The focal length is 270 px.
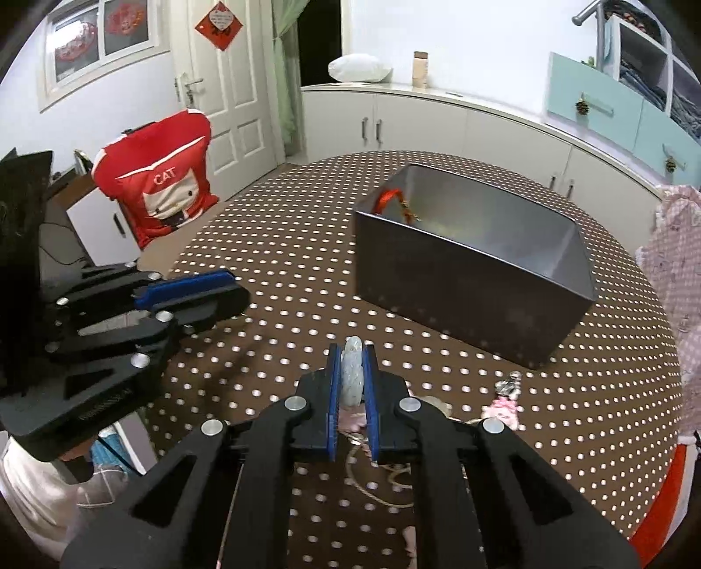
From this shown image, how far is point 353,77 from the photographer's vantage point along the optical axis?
41.83 inches

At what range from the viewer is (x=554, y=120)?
59.0 cm

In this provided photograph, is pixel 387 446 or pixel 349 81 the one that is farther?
pixel 349 81

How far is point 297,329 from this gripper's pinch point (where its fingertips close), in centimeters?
5.3

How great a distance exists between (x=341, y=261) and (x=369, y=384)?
0.132 m

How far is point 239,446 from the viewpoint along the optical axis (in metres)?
0.063

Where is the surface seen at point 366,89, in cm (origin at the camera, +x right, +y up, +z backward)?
(6.5, 76.8, -85.7)

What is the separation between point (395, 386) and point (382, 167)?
1.076 feet

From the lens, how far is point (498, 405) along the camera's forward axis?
121 mm

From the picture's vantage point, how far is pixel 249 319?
6.87 inches

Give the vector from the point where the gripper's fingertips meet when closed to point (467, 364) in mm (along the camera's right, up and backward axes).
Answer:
(70, -11, -17)

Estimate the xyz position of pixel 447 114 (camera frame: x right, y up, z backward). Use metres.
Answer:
(0.338, 0.591, -0.753)

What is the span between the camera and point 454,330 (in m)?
0.156

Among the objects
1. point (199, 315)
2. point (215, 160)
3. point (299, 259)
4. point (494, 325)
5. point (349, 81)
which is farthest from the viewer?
point (215, 160)

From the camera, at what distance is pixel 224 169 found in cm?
165.7

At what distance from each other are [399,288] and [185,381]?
0.145 m

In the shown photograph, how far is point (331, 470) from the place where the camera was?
0.109 m

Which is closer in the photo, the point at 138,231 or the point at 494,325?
the point at 494,325

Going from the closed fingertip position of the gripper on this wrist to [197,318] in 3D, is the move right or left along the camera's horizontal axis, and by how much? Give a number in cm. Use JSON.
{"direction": "left", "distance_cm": 7.0}

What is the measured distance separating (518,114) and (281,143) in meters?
1.935

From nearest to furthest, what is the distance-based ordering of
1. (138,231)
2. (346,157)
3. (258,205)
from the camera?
(258,205) < (346,157) < (138,231)

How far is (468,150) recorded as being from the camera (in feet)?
2.608

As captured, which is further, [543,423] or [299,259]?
[299,259]

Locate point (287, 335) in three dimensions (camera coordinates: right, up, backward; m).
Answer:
(-0.039, -0.031, -0.164)

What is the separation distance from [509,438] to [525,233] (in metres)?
0.169

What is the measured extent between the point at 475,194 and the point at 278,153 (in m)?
2.329

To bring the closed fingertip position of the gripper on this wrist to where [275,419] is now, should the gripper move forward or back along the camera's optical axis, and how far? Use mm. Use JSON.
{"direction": "back", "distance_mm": 60}
